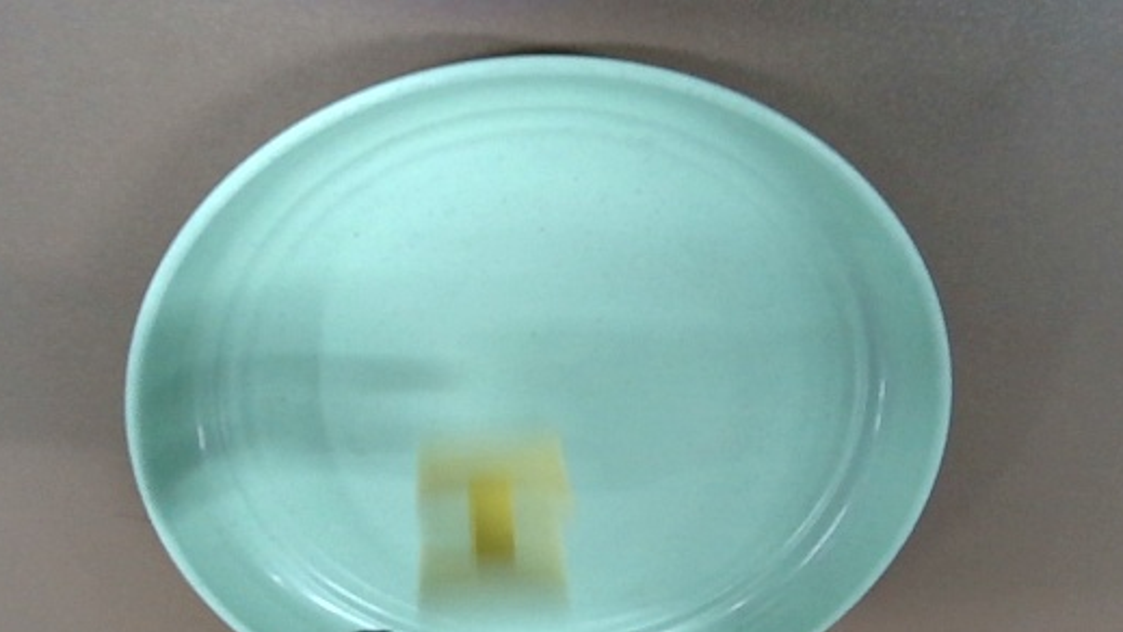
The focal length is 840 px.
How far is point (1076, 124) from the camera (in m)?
0.20
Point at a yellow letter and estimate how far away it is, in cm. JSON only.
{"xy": [492, 522], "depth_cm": 24.3}
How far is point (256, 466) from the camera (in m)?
0.22
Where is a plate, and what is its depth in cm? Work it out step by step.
Location: (580, 291)
Endpoints: (126, 393), (950, 393)
Span in pixels = 950 - 126 = 824 px
True span: about 19.2 cm
Distance = focal length * true span / span in pixels = 840 * 19.2 / 824 = 19.6 cm
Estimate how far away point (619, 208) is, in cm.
19.6
